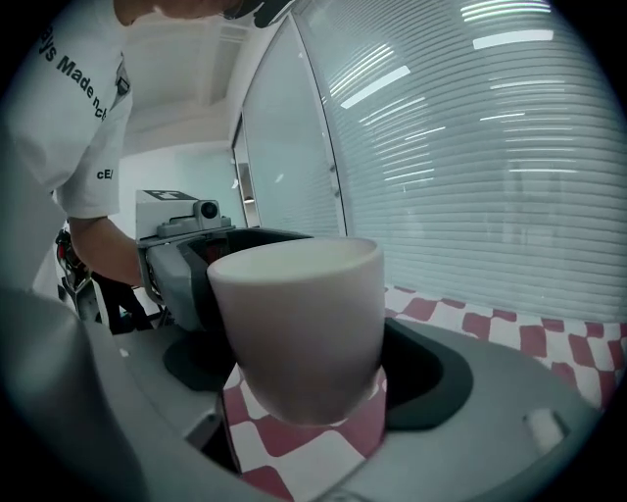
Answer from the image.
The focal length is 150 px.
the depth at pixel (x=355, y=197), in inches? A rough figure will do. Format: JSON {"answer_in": 20}
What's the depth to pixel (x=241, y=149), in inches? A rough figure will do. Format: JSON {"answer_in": 79}
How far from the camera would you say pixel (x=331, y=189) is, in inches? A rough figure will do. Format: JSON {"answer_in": 22}
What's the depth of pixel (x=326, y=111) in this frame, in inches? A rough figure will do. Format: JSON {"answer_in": 18}
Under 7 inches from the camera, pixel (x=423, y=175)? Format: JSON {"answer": false}
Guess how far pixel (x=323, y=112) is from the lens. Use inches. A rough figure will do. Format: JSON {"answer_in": 18}
